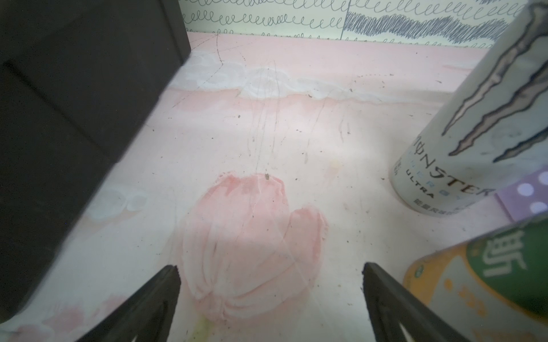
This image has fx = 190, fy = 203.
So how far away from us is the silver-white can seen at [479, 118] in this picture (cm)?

10.0 cm

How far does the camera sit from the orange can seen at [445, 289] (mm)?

94 mm

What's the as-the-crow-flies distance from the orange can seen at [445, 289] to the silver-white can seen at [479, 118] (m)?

0.084 m

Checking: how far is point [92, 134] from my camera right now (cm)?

15.7 cm

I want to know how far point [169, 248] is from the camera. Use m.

0.147 m

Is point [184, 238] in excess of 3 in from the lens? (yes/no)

Yes

